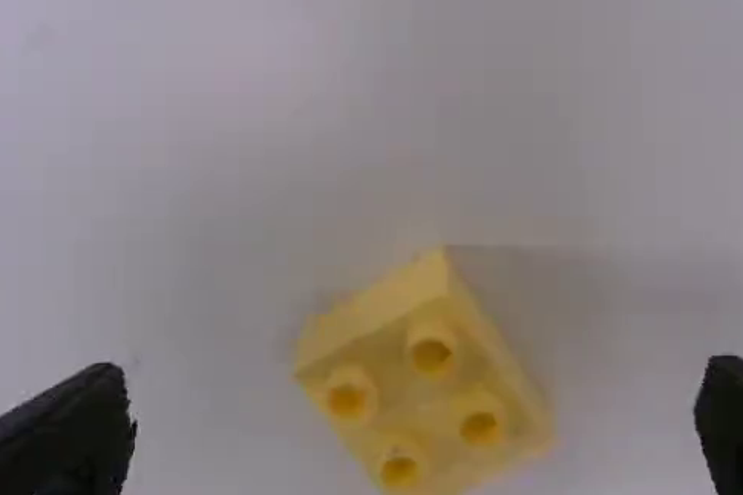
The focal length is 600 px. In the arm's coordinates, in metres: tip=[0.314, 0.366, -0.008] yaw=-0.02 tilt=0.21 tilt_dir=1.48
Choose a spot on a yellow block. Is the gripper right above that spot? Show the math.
Yellow block: at (434, 393)
Spot straight below the gripper: (416, 379)
Offset right in the picture ≈ 0.003 m
Offset up in the picture ≈ -0.003 m
Picture right, in the arm's axes = (cos(yaw), sin(yaw)) = (cos(-0.02), sin(-0.02)) = (1.000, -0.020)
Picture up, in the arm's axes = (-sin(yaw), cos(yaw)) = (0.020, 1.000)
Move = offset right × picture right + offset up × picture up = 0.003 × (1.000, -0.020) + (-0.003) × (0.020, 1.000) = (0.003, -0.003) m
Goal = tip + move = (0.314, 0.366) + (0.003, -0.003) = (0.317, 0.363) m
Distance to move = √(0.003² + (-0.003)²) = 0.004 m
Lined up (within 0.02 m)? 0.004 < 0.02, so yes
